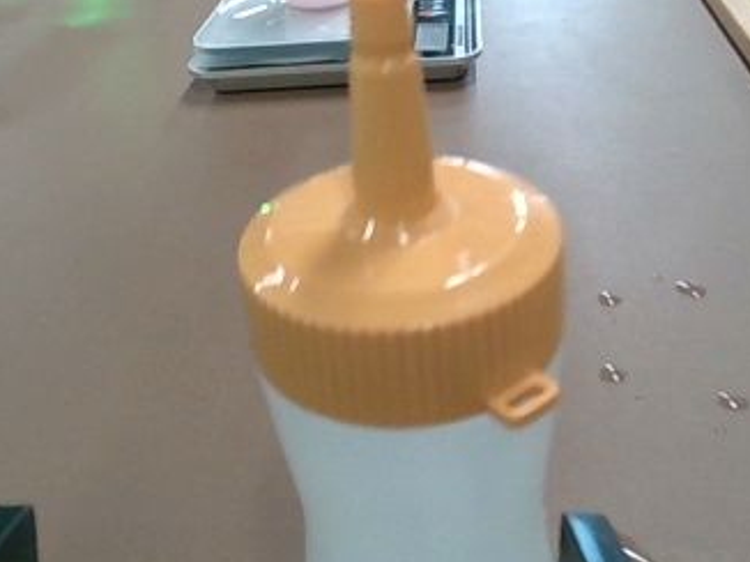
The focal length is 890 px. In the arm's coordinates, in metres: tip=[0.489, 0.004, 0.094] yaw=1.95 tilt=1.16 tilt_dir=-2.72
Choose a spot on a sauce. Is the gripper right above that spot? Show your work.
Sauce: pixel (403, 319)
Where the gripper would land: (306, 531)
Error right in the image: about 0.022 m
Error up in the image: about -0.013 m, ignoring height (the point only appears above the landing spot because of the viewpoint)
Image right, in the arm's axes = (cos(yaw), sin(yaw)) = (cos(1.95), sin(1.95)) = (-0.370, 0.929)
Image up, in the arm's axes = (-sin(yaw), cos(yaw)) = (-0.929, -0.370)
Move = error right * image right + error up * image up = 0.022 * (-0.370, 0.929) + (-0.013) * (-0.929, -0.370) = (0.004, 0.025) m
New position = tip + move = (0.489, 0.004) + (0.004, 0.025) = (0.493, 0.029) m
Distance to move = sqrt(0.004^2 + 0.025^2) = 0.025 m
Lined up (within 0.02 m)? 0.025 >= 0.02, so no
